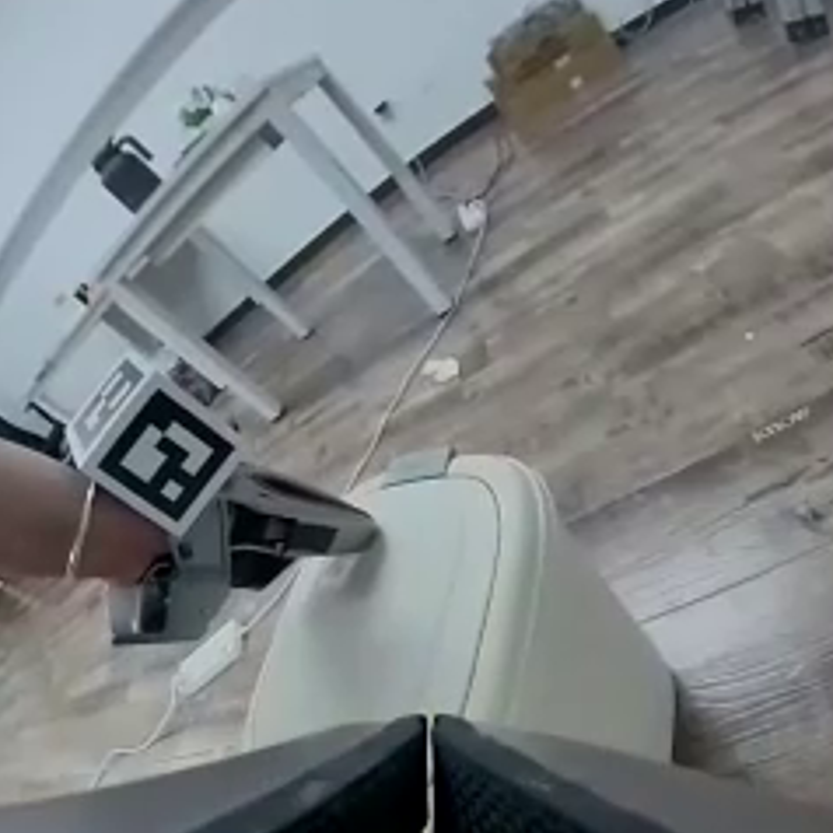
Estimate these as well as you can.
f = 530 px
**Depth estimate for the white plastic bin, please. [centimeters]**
31.0 cm from the camera.

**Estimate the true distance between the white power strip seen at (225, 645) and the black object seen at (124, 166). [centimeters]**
Just about 135.0 cm.

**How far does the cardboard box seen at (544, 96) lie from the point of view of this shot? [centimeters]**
Estimated at 210.7 cm.

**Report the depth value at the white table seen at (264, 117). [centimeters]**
About 108.1 cm.

